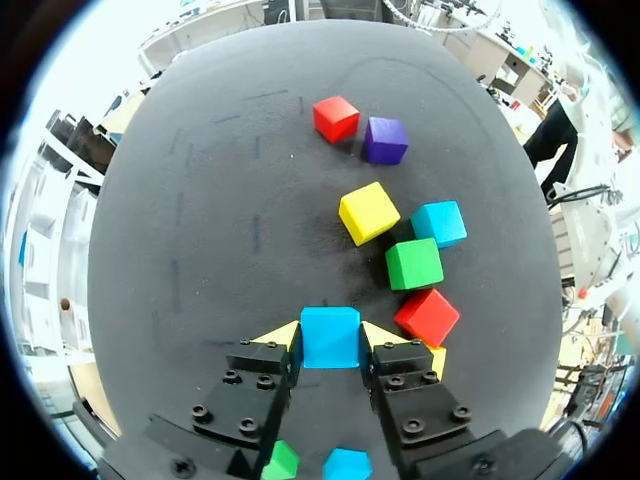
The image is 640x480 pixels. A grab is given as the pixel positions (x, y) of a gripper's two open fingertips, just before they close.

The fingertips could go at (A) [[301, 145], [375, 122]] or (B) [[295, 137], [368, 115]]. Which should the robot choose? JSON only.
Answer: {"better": "B", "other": "blocked"}

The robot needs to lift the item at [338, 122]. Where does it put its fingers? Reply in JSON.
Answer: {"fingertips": [[297, 136], [368, 117]]}

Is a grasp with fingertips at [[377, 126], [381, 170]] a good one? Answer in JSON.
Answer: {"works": true}

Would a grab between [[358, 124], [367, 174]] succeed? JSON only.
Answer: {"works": false, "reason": "blocked"}

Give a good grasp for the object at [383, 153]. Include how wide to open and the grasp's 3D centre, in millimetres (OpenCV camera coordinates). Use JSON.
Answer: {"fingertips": [[354, 145], [408, 149]], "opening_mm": 53, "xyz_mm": [49, -90, 176]}

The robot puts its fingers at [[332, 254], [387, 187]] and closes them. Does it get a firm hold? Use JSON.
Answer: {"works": true}

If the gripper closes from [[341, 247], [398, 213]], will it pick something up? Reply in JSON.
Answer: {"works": true}

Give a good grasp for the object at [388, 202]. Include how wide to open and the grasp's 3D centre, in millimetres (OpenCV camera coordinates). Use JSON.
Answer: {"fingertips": [[332, 242], [394, 199]], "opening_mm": 62, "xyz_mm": [27, -19, 158]}

